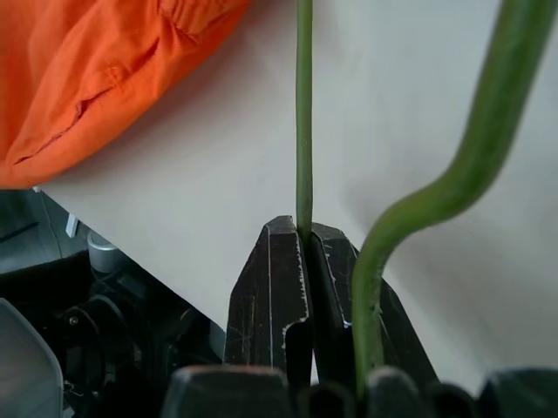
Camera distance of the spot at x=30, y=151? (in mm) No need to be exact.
Around 197 mm.
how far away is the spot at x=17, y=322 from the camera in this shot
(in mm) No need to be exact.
Around 268 mm.
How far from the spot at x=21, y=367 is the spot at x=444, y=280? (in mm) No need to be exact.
Around 289 mm.
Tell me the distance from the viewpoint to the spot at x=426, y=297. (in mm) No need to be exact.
Around 131 mm.
